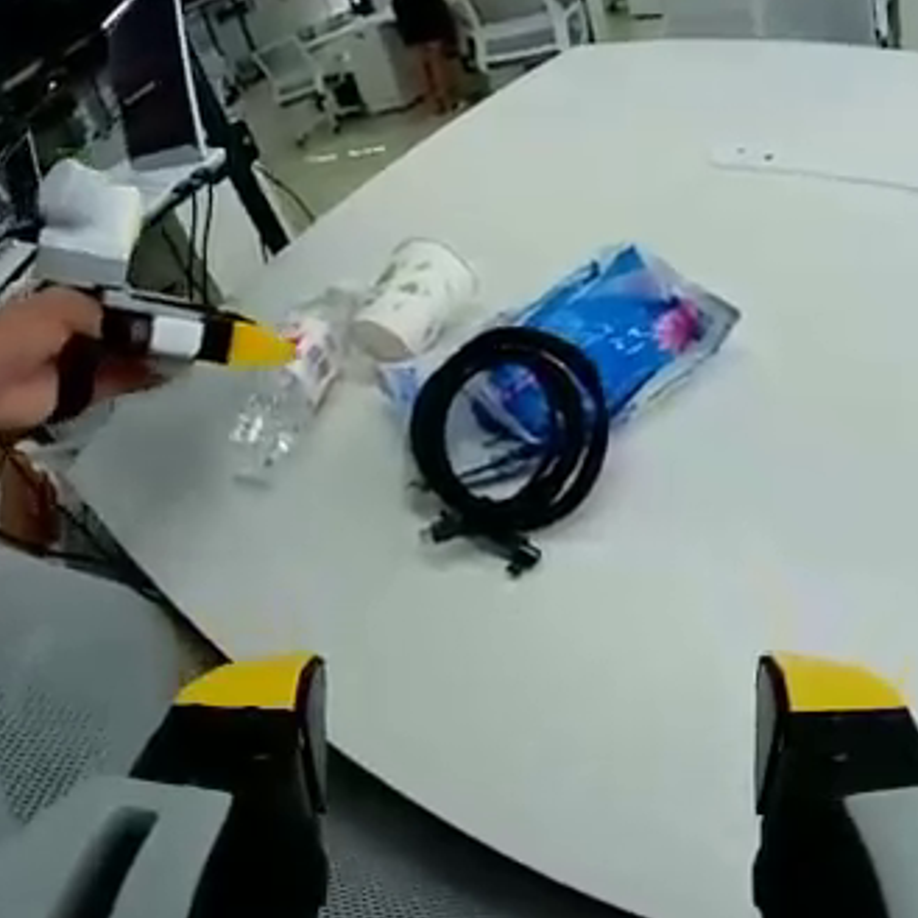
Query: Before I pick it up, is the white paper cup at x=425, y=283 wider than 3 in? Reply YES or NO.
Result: NO.
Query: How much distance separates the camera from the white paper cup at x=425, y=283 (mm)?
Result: 402 mm.
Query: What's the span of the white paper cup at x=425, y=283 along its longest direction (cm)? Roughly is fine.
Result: 9 cm.
